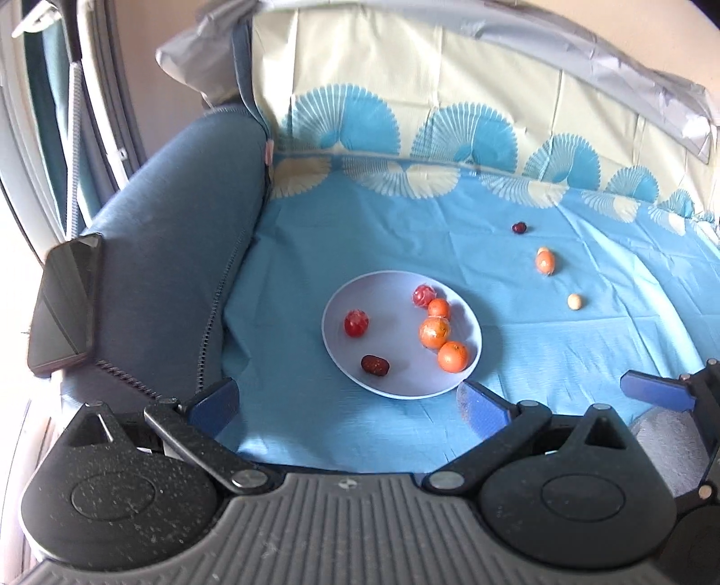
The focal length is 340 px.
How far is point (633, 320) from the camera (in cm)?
44.0
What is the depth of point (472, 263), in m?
0.53
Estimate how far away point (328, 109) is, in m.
0.64
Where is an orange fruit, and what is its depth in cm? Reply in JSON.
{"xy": [453, 358], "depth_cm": 37.0}
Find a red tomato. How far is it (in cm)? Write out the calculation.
Position in the image: (356, 321)
Edges: (349, 336), (362, 310)
Size in the image = √((362 − 349)² + (336 − 310)²) = 29 px
Real size ≈ 3.5 cm
Distance from the camera = focal length × real size / size in the image = 340 × 3.5 / 29 = 41.0 cm
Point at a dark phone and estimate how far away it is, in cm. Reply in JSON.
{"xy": [63, 317], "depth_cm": 20.9}
